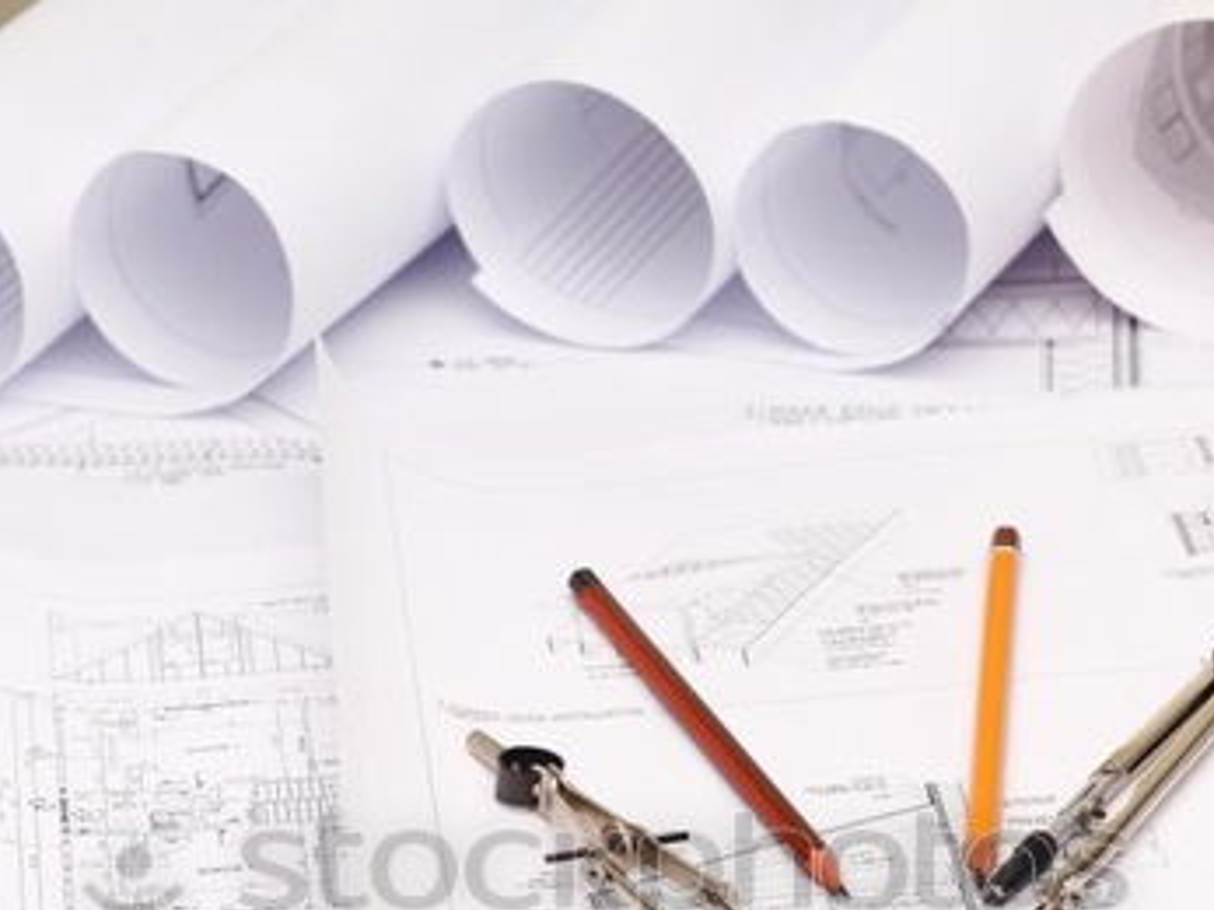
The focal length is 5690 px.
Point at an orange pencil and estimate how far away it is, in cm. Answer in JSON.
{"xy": [991, 705], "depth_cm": 161.6}
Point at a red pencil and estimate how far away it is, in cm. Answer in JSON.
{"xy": [708, 733], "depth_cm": 160.9}
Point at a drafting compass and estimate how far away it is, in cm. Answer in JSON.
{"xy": [1149, 768], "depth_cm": 159.2}
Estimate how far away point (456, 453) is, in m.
1.746
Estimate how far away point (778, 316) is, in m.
1.828
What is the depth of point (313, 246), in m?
1.810
